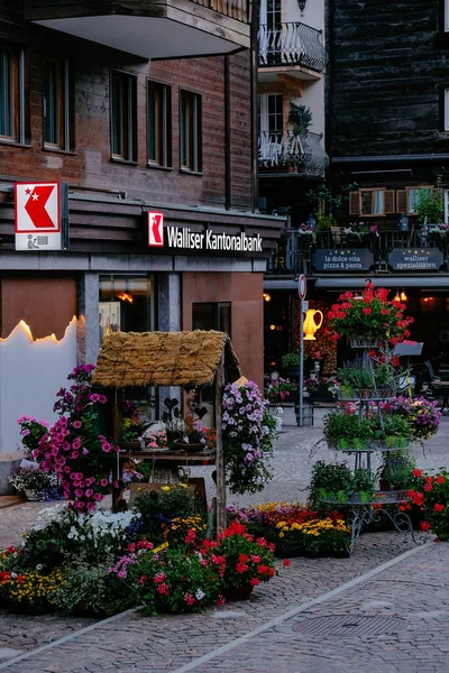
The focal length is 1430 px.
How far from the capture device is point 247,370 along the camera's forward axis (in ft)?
98.8

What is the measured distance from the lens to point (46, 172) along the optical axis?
22719 millimetres

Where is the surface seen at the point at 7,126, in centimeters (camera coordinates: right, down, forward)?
(-333, -323, 2202)

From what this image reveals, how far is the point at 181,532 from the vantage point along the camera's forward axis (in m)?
14.1

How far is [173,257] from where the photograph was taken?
2672cm

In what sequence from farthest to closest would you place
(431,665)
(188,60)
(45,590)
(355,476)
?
(188,60)
(355,476)
(45,590)
(431,665)

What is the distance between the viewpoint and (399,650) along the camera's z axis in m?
11.2

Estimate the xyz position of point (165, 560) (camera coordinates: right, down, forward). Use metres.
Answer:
(-0.54, 2.05, 13.12)

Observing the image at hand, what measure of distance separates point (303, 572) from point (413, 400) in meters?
8.85

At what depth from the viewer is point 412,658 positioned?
1091 centimetres

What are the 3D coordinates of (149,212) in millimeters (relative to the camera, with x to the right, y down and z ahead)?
(-1304, -2167, 25062)

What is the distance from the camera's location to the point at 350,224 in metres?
43.0

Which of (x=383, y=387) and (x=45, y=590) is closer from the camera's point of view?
(x=45, y=590)

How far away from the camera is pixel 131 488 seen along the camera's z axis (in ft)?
50.9

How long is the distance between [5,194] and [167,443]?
278 inches

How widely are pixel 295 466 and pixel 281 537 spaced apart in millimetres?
8637

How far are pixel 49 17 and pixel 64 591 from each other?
11810 mm

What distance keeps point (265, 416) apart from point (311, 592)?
211 cm

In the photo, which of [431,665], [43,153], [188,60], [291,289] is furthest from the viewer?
[291,289]

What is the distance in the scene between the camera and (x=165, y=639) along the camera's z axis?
11836 mm

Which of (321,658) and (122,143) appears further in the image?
(122,143)

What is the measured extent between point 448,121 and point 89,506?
1259 inches

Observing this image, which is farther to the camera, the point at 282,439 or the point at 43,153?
the point at 282,439
